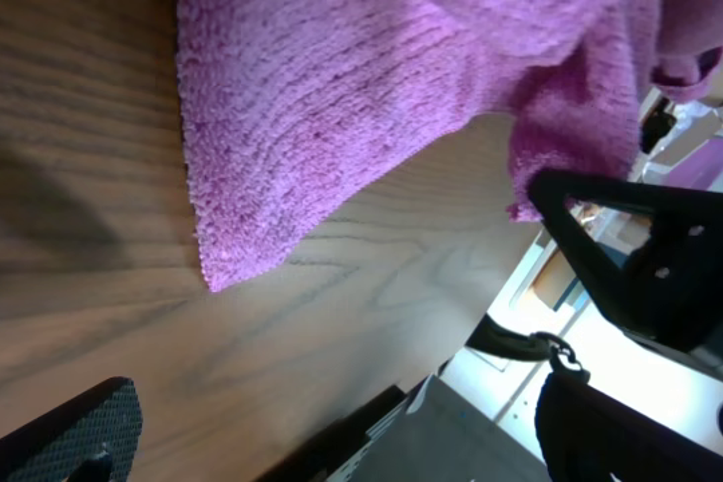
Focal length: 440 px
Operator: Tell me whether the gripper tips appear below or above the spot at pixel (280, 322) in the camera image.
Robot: The gripper tips appear below the spot at pixel (280, 322) in the camera image.
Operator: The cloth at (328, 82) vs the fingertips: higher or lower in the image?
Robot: The cloth at (328, 82) is higher in the image.
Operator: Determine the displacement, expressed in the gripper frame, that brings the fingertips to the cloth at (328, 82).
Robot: Estimate: 0.0 centimeters to the right, 5.8 centimeters up and 6.3 centimeters forward.
